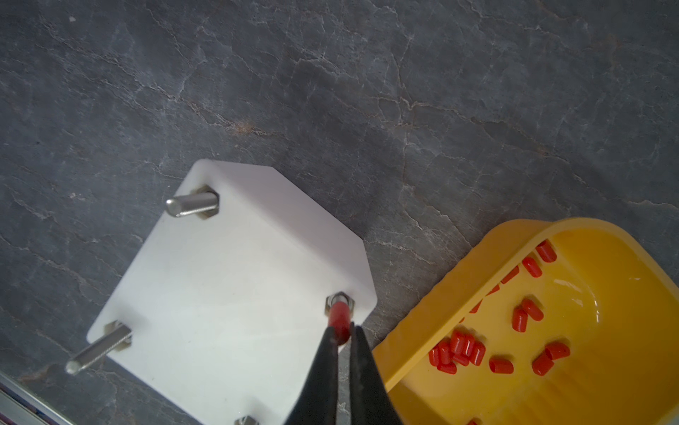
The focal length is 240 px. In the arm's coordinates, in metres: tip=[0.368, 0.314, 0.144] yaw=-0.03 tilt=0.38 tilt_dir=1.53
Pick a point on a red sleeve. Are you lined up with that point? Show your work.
Red sleeve: pixel (337, 317)
Spot straight below the gripper: (342, 315)
Error right in the image ≈ -0.002 m
Error up in the image ≈ 0.007 m
Image right, in the arm's axes = (cos(yaw), sin(yaw)) = (cos(-0.03), sin(-0.03)) = (1.000, -0.030)
Image up, in the arm's axes = (-sin(yaw), cos(yaw)) = (0.030, 1.000)
Move = error right · image right + error up · image up = -0.002 · (1.000, -0.030) + 0.007 · (0.030, 1.000) = (-0.002, 0.007) m
New position = tip + move = (0.368, 0.314) + (-0.002, 0.007) = (0.366, 0.321) m
Distance to move = √((-0.002)² + 0.007²) = 0.007 m
Lined up (within 0.02 m)? 0.007 < 0.02, so yes
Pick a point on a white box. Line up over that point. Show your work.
White box: pixel (227, 295)
Spot straight below the gripper: (342, 315)
Error right in the image ≈ -0.056 m
Error up in the image ≈ 0.008 m
Image right, in the arm's axes = (cos(yaw), sin(yaw)) = (cos(-0.03), sin(-0.03)) = (1.000, -0.030)
Image up, in the arm's axes = (-sin(yaw), cos(yaw)) = (0.030, 1.000)
Move = error right · image right + error up · image up = -0.056 · (1.000, -0.030) + 0.008 · (0.030, 1.000) = (-0.056, 0.010) m
New position = tip + move = (0.368, 0.314) + (-0.056, 0.010) = (0.312, 0.324) m
Distance to move = √((-0.056)² + 0.010²) = 0.057 m
Already lined up (within 0.02 m)? 0.057 ≥ 0.02, so no
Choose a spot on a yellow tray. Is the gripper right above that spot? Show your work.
Yellow tray: pixel (459, 286)
Spot straight below the gripper: (342, 315)
Error right in the image ≈ 0.092 m
Error up in the image ≈ -0.015 m, ignoring height (the point only appears above the landing spot because of the viewpoint)
Image right, in the arm's axes = (cos(yaw), sin(yaw)) = (cos(-0.03), sin(-0.03)) = (1.000, -0.030)
Image up, in the arm's axes = (-sin(yaw), cos(yaw)) = (0.030, 1.000)
Move = error right · image right + error up · image up = 0.092 · (1.000, -0.030) + (-0.015) · (0.030, 1.000) = (0.092, -0.018) m
New position = tip + move = (0.368, 0.314) + (0.092, -0.018) = (0.460, 0.296) m
Distance to move = √(0.092² + (-0.018)²) = 0.094 m
Lined up (within 0.02 m)? 0.094 ≥ 0.02, so no
